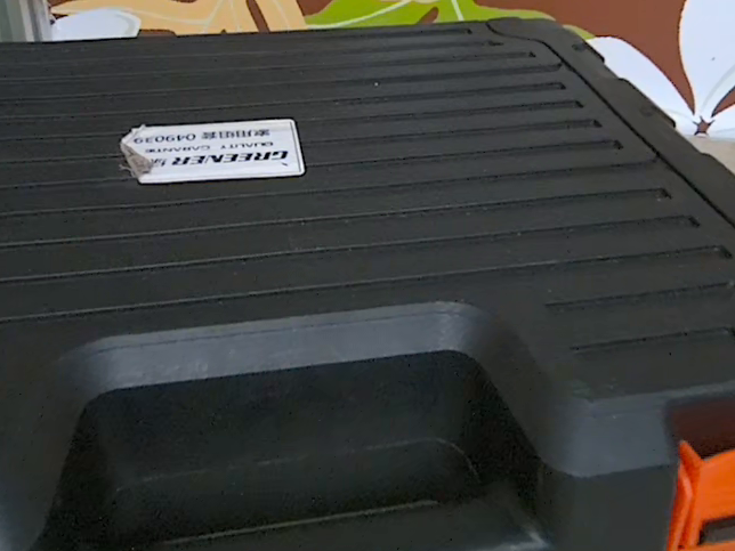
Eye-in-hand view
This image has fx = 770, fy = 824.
Estimate how far from the lens the surface at column 539, row 343 is. 20.5 cm
What's the distance between the closed black case near column 207, row 292 and the surface at column 581, row 229? 12.0 cm
Can you estimate how far the surface at column 552, row 419 is from the surface at column 336, row 330? 5.9 cm
the depth at the closed black case near column 207, row 292? 21.7 cm
How far away does the surface at column 146, row 440 sit from the point where this was shot? 20.8 cm
How far does the camera sit from the surface at column 552, row 419? 19.0 cm
